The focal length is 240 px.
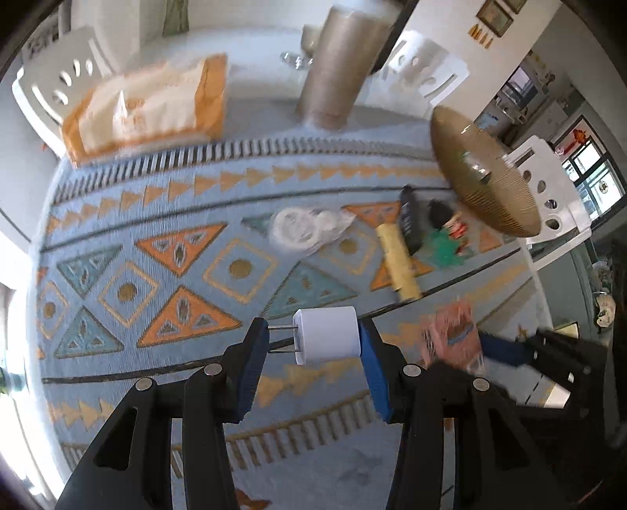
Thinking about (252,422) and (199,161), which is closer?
(252,422)

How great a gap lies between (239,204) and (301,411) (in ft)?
0.589

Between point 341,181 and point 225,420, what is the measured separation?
0.798ft

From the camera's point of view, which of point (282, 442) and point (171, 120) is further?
point (171, 120)

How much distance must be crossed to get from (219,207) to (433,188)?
0.282m

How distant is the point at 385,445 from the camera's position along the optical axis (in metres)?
0.152

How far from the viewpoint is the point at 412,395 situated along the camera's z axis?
6.5cm

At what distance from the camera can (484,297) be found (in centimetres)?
24.7

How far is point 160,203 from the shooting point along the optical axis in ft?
0.612

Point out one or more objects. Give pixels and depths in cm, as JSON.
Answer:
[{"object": "black bar", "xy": [410, 224], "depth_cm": 22.7}, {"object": "orange-white tissue pack", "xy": [149, 106], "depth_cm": 15.5}, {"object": "tall grey cylinder", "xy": [337, 67], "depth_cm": 19.5}, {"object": "patterned tablecloth", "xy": [157, 283], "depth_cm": 16.1}, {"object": "golden basket", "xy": [482, 173], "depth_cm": 32.9}, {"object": "green toy", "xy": [445, 247], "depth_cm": 24.1}]

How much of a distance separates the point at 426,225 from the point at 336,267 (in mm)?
138

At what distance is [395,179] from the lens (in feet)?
0.924

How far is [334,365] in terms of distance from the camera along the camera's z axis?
0.173 metres

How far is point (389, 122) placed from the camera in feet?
1.145

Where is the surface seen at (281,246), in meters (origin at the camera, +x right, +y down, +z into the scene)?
(-0.023, -0.013, 0.190)

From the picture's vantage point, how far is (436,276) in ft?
0.773

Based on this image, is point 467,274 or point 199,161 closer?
point 199,161

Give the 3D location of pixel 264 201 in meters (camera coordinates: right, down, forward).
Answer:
(-0.043, -0.056, 0.216)
